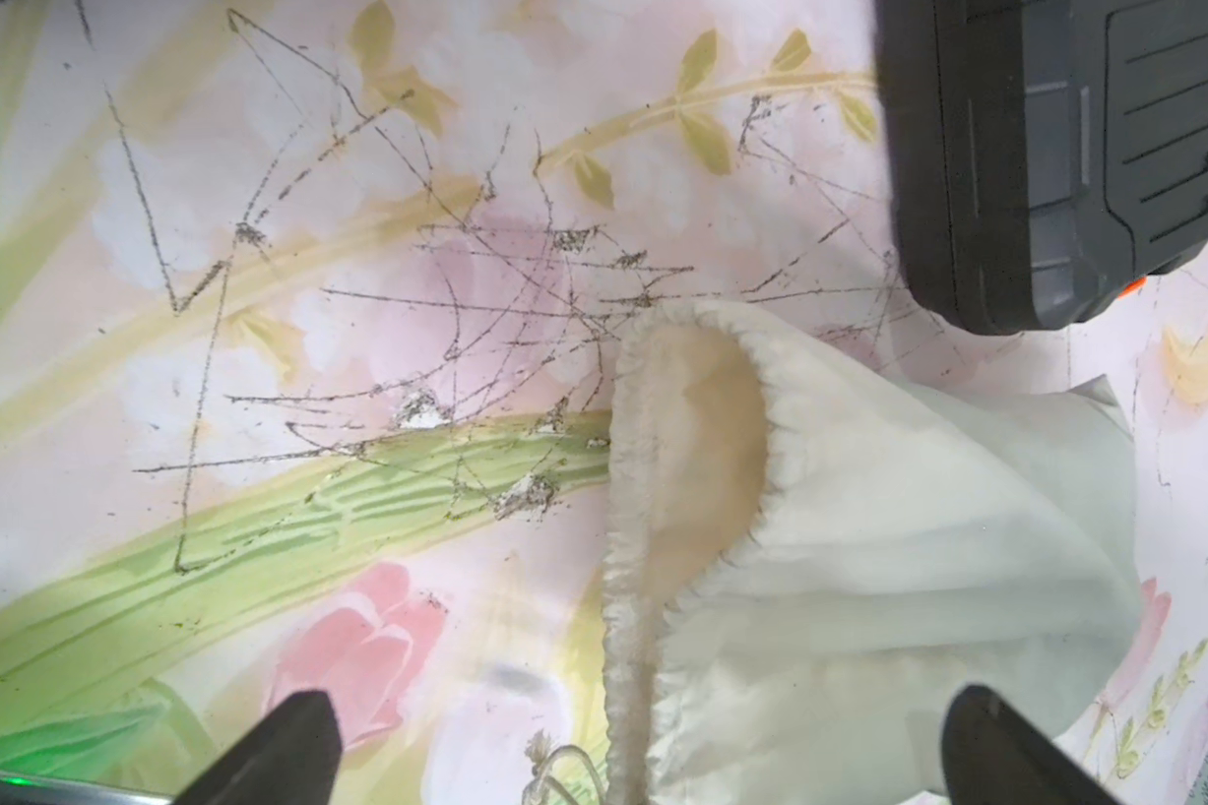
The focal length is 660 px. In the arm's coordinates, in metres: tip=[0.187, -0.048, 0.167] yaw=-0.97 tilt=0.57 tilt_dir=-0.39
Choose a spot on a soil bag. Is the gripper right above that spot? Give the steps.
Soil bag: pixel (883, 592)
Where the gripper would land: (431, 436)
Offset right in the picture ≈ 0.110 m
Offset up in the picture ≈ -0.034 m
Picture right, in the arm's axes = (cos(yaw), sin(yaw)) = (cos(-0.97), sin(-0.97)) = (0.565, -0.825)
Picture up, in the arm's axes = (-sin(yaw), cos(yaw)) = (0.825, 0.565)
Move = offset right × picture right + offset up × picture up = 0.110 × (0.565, -0.825) + (-0.034) × (0.825, 0.565) = (0.034, -0.110) m
New position = tip + move = (0.187, -0.048) + (0.034, -0.110) = (0.221, -0.158) m
Length of the move = √(0.034² + (-0.110)²) = 0.115 m
Lined up (within 0.02 m)? 0.115 ≥ 0.02, so no
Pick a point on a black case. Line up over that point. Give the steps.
Black case: pixel (1160, 31)
Where the gripper would land: (431, 436)
Offset right in the picture ≈ 0.256 m
Offset up in the picture ≈ 0.133 m
Picture right, in the arm's axes = (cos(yaw), sin(yaw)) = (cos(-0.97), sin(-0.97)) = (0.565, -0.825)
Picture up, in the arm's axes = (-sin(yaw), cos(yaw)) = (0.825, 0.565)
Move = offset right × picture right + offset up × picture up = 0.256 × (0.565, -0.825) + 0.133 × (0.825, 0.565) = (0.254, -0.136) m
New position = tip + move = (0.187, -0.048) + (0.254, -0.136) = (0.441, -0.184) m
Length of the move = √(0.254² + (-0.136)²) = 0.288 m
Already lined up (within 0.02 m)? 0.288 ≥ 0.02, so no
